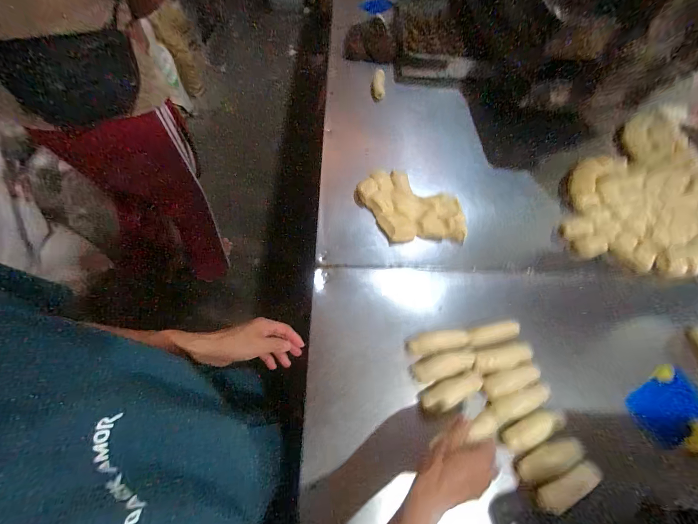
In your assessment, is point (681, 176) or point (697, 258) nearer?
point (697, 258)

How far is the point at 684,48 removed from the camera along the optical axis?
0.691m

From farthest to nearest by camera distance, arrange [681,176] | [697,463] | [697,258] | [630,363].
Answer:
[681,176]
[697,258]
[630,363]
[697,463]

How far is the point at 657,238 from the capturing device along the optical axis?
0.669m

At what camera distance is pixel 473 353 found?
540 mm

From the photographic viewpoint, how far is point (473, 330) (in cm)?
54.6

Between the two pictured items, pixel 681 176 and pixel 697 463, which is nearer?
pixel 697 463

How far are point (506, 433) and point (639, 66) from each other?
34.84 inches

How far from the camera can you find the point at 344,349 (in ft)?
1.843

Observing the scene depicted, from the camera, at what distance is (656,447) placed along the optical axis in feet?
1.574

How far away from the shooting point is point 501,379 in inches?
20.31

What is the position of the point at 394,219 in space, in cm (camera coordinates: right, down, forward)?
(10.0, -9.4, 67.3)

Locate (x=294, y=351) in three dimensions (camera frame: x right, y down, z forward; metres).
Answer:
(-0.093, 0.151, 0.515)

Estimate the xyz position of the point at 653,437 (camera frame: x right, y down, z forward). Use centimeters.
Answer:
(49.0, 28.2, 48.9)

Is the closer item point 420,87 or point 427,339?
point 427,339

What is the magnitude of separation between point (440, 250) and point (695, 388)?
0.486m

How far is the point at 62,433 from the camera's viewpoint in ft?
0.810

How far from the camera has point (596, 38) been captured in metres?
0.711

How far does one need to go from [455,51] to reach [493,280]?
71.9 cm

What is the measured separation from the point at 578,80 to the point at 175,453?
1101 millimetres

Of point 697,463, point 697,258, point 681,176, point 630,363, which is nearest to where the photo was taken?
point 697,463

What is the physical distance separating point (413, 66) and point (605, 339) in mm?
895

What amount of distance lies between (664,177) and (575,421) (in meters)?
0.678
